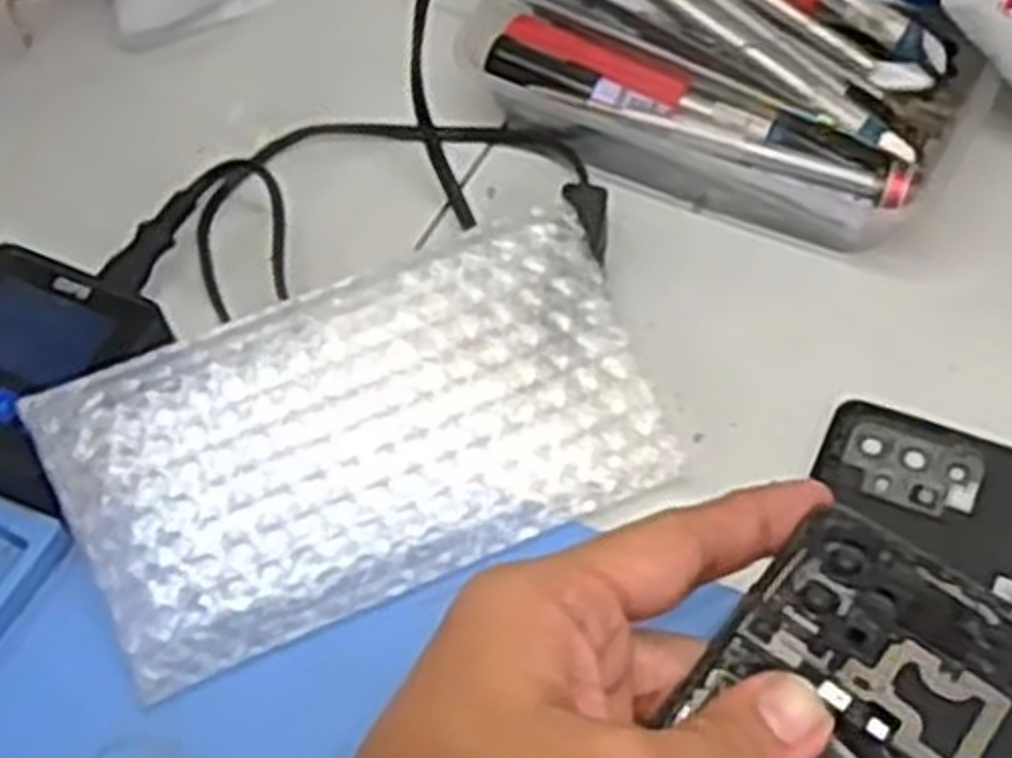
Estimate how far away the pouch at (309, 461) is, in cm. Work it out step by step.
Edges: (83, 553), (623, 331)
True size ~ 16.9 cm
Size in the image = sqrt((623 - 83)**2 + (553 - 331)**2) = 584 px
Focal length ~ 1400 px
Distance from the camera = focal length * true size / size in the image = 1400 * 16.9 / 584 = 40.5 cm
